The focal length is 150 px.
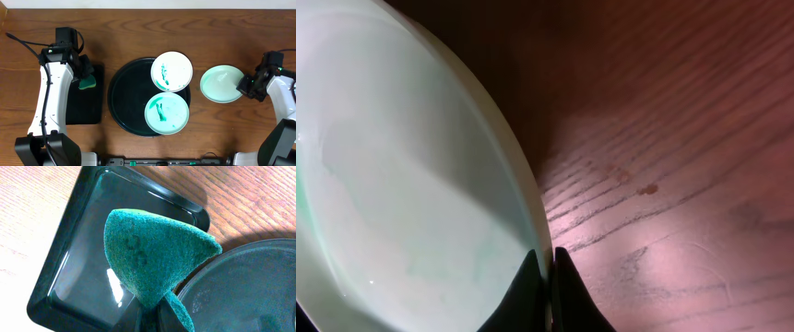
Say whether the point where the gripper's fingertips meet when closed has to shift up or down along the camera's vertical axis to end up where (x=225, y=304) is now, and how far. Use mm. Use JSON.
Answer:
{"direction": "down", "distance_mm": 65}

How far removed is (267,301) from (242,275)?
2.77 inches

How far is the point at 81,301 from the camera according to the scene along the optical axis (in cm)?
26.6

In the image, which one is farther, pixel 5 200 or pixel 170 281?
pixel 5 200

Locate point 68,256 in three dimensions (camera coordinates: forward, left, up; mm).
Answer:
(251, 135, -11)

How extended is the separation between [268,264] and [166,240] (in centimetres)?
26.7

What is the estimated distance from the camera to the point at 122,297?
265 millimetres

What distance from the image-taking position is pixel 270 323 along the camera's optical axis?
0.888 feet

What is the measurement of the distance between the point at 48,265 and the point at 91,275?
0.216 ft

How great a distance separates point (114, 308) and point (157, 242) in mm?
233

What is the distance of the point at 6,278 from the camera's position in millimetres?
261

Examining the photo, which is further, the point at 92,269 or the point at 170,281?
the point at 92,269

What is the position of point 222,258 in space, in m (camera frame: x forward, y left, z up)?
(0.246, -0.120, -0.015)

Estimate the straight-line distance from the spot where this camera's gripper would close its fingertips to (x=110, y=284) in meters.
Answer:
0.18

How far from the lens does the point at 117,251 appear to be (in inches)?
3.25

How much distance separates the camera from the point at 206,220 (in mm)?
210

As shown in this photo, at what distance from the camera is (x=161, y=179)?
0.768 ft

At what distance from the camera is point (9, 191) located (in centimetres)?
23.7

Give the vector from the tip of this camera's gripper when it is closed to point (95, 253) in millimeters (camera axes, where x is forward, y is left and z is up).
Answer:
(156, 88, 27)

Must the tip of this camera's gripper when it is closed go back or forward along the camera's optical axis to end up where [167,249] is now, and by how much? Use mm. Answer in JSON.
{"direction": "back", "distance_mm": 20}

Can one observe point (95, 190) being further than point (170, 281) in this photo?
Yes

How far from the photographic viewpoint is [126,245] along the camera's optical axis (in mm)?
79

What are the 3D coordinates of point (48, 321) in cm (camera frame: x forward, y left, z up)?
(24.5, 16.6, -12.0)

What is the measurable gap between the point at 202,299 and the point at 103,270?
0.18 meters

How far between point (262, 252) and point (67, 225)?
31.4 centimetres
